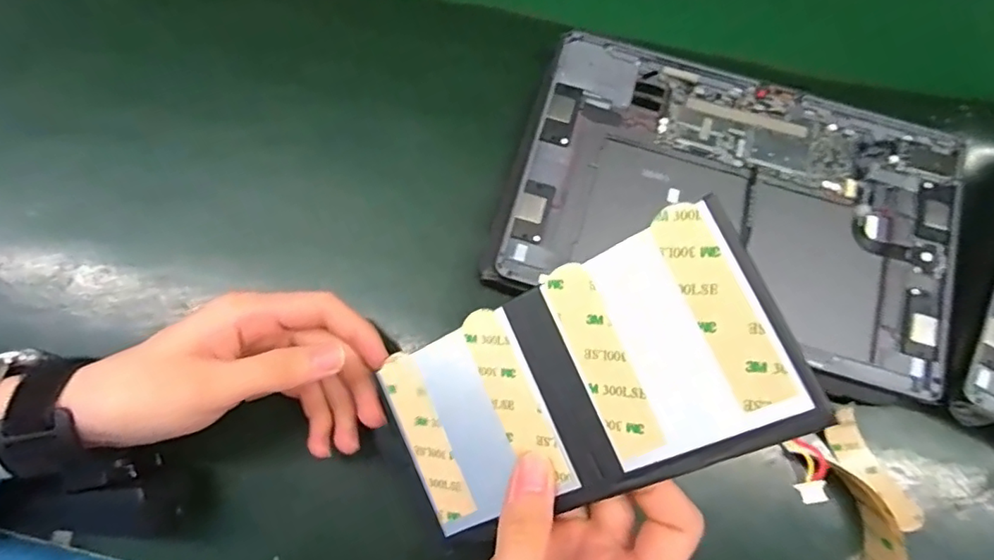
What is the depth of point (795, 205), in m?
0.325
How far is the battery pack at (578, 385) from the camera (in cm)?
23.2
